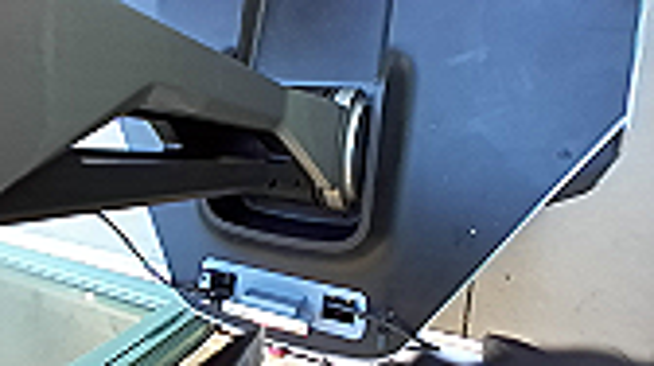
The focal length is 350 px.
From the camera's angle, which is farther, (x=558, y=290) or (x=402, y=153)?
(x=558, y=290)

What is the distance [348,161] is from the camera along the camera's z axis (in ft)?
1.081

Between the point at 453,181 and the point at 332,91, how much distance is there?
0.509ft

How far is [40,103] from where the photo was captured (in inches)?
4.26

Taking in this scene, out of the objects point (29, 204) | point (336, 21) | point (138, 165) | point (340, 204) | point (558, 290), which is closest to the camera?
point (29, 204)

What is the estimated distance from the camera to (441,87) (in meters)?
0.368

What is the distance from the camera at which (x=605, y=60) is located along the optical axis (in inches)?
12.86

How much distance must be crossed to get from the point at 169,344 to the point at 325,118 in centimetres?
68.1

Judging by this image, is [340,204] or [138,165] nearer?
[138,165]

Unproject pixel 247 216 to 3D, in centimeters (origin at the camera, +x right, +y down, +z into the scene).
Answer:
(-10.1, 4.2, 45.1)

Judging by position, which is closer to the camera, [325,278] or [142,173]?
[142,173]

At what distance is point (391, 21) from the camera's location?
386 mm

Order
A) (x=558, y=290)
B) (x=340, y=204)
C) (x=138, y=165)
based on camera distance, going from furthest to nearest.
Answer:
1. (x=558, y=290)
2. (x=340, y=204)
3. (x=138, y=165)

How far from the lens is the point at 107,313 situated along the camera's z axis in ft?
3.165

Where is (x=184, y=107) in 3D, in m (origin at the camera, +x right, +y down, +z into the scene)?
(-0.066, -0.036, 0.166)

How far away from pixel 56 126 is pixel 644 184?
71.2cm

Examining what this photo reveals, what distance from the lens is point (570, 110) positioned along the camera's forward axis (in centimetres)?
33.6

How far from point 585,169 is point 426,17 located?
22.4cm

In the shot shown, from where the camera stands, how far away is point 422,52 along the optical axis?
0.374 m

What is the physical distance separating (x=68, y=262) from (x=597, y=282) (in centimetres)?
131.8

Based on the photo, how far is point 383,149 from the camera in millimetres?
381

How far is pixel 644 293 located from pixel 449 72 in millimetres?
481

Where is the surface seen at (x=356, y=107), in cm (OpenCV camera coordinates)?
(2.9, -7.3, 33.8)
